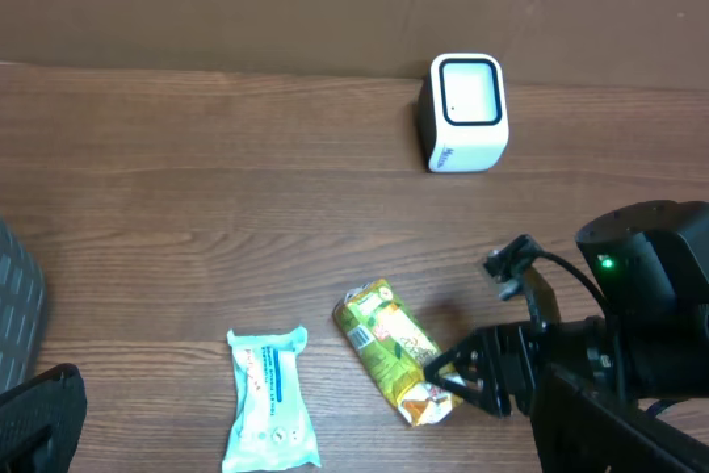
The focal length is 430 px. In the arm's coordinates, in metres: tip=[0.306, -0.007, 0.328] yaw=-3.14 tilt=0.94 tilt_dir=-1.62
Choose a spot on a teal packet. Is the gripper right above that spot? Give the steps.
Teal packet: pixel (271, 446)
Where the gripper would land: (271, 440)
Gap right in the picture ≈ 0.000 m
Gap up in the picture ≈ -0.004 m
Picture right, in the arm's axes = (cos(yaw), sin(yaw)) = (cos(-3.14), sin(-3.14)) = (-1.000, -0.002)
Picture up, in the arm's axes = (-sin(yaw), cos(yaw)) = (0.002, -1.000)
Move = gap right × picture right + gap up × picture up = 0.000 × (-1.000, -0.002) + (-0.004) × (0.002, -1.000) = (0.000, 0.004) m
New position = tip + move = (0.306, -0.007) + (0.000, 0.004) = (0.306, -0.003) m
Distance to move = √(0.000² + 0.004²) = 0.004 m
Lined up (within 0.02 m)? 0.004 < 0.02, so yes
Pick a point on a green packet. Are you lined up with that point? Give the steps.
Green packet: pixel (391, 342)
Where the gripper would land: (271, 440)
Gap right in the picture ≈ 0.108 m
Gap up in the picture ≈ 0.084 m
Picture right, in the arm's axes = (cos(yaw), sin(yaw)) = (cos(-3.14), sin(-3.14)) = (-1.000, -0.002)
Picture up, in the arm's axes = (-sin(yaw), cos(yaw)) = (0.002, -1.000)
Move = gap right × picture right + gap up × picture up = 0.108 × (-1.000, -0.002) + 0.084 × (0.002, -1.000) = (-0.108, -0.084) m
New position = tip + move = (0.306, -0.007) + (-0.108, -0.084) = (0.198, -0.091) m
Distance to move = √((-0.108)² + (-0.084)²) = 0.137 m
Lined up (within 0.02 m)? 0.137 ≥ 0.02, so no
